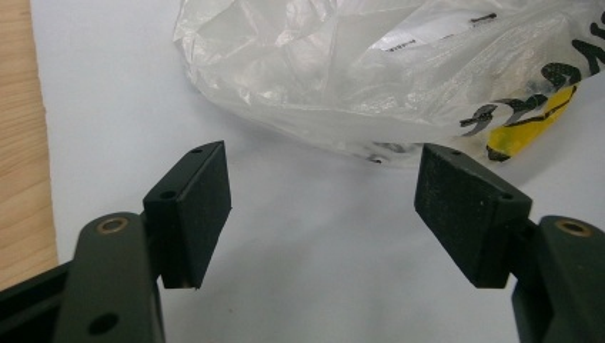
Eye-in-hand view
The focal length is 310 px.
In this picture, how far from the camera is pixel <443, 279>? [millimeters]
133

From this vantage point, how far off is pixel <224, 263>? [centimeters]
13.0

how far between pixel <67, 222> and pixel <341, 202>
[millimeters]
126

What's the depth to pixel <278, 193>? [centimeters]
15.2

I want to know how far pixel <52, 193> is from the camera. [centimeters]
14.7

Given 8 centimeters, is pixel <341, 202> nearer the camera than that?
no

